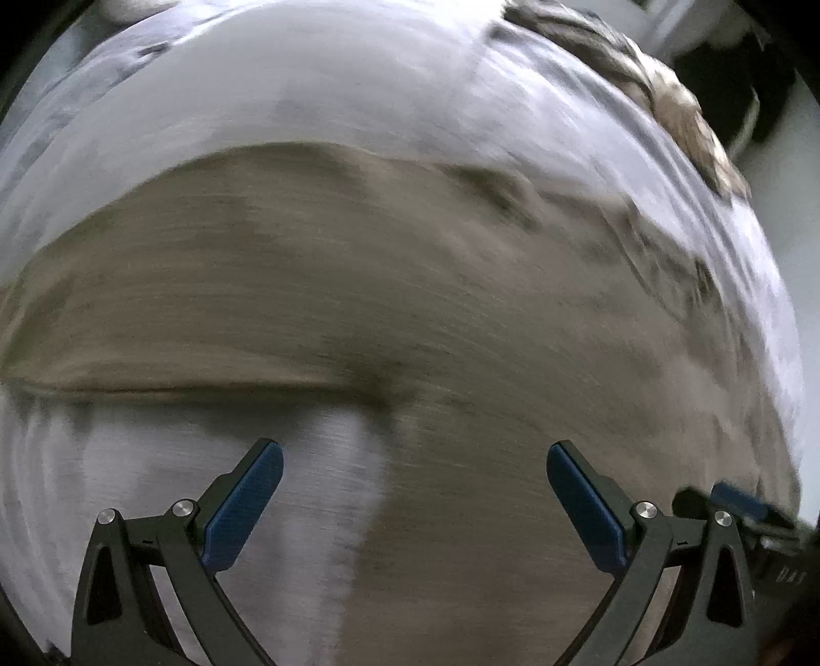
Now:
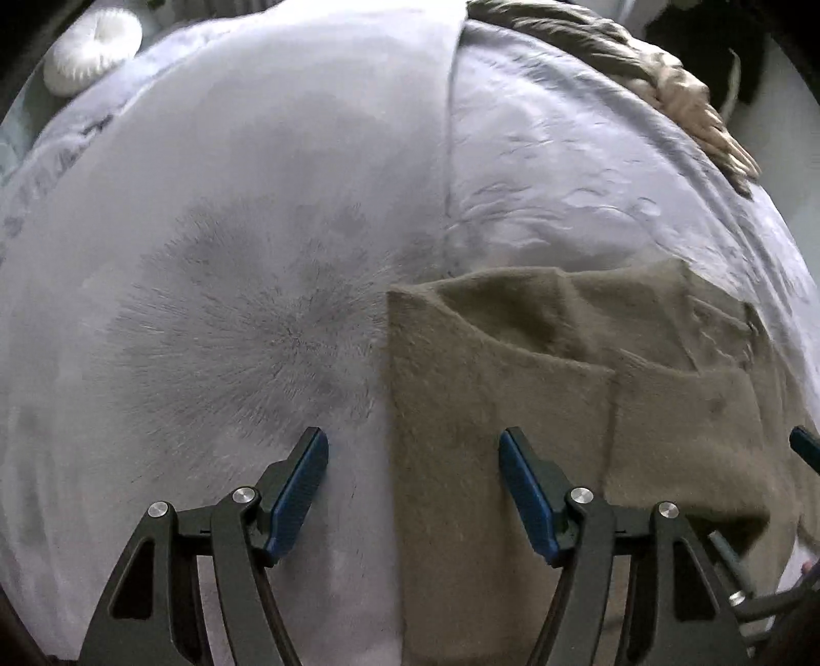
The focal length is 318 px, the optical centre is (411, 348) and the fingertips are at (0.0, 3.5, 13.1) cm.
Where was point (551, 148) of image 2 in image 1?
[538, 116]
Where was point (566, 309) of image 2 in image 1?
[524, 197]
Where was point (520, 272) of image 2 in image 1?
[492, 168]
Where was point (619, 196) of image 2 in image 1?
[587, 154]
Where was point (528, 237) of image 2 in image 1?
[504, 155]
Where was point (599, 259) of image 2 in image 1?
[557, 180]
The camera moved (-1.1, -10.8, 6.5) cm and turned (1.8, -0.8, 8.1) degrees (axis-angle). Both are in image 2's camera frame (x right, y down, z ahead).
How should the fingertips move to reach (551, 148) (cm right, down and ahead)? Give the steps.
Same point in image 1: (538, 116)
Lens distortion: noticeable, but triangulation still works here
Without the rotation = (538, 116) rotated by (-1.8, 0.8, -8.1) degrees = (507, 114)
Shift in x = 507 - 551 = -44 px
Pixels from centre = 507 - 411 = 96 px
Depth = (focal length × move right - pixels from centre × move ahead) / shift = (318 × (-1.1) - 96 × 6.5) / (-44) = (-349.8 - 624) / (-44) = -973.8 / (-44) = 22.1 cm
Right of the camera ≈ 12.5 cm
Down from the camera ≈ -17.7 cm
From the fingertips = (right, down, depth) - fingertips = (12.5, -17.7, 22.1) - (0.0, 3.5, 13.1) = (12.5, -21.2, 9.0) cm
Between the fingers? no
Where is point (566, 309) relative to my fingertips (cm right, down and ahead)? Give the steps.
Same point in image 1: (524, 197)
Lens distortion: too large to triangulate
Depth by eye ≈ 14.8 cm
Right of the camera ≈ 7.9 cm
Down from the camera ≈ -2.0 cm
From the fingertips = (right, down, depth) - fingertips = (7.9, -2.0, 14.8) - (0.0, 3.5, 13.1) = (7.9, -5.5, 1.7) cm
Between the fingers? no
